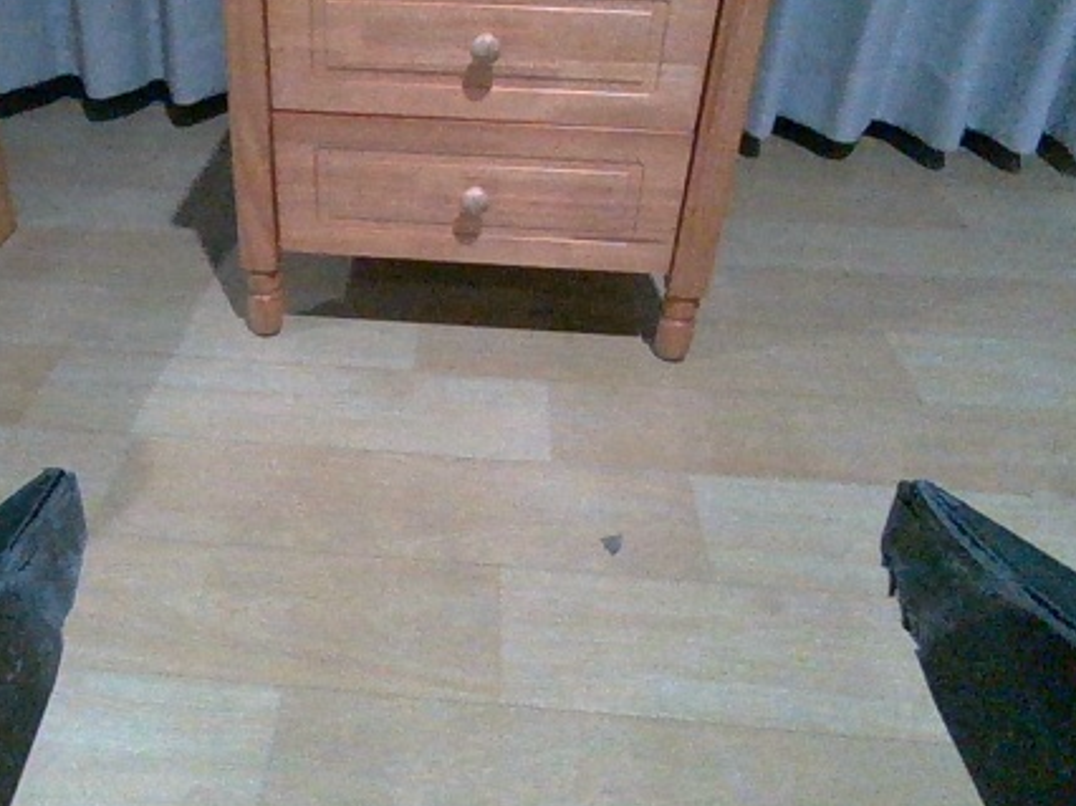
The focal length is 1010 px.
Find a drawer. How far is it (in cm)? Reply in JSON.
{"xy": [377, 29], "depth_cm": 81.5}
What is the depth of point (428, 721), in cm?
63.8
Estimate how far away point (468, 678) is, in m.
0.666
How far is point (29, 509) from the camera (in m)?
0.090
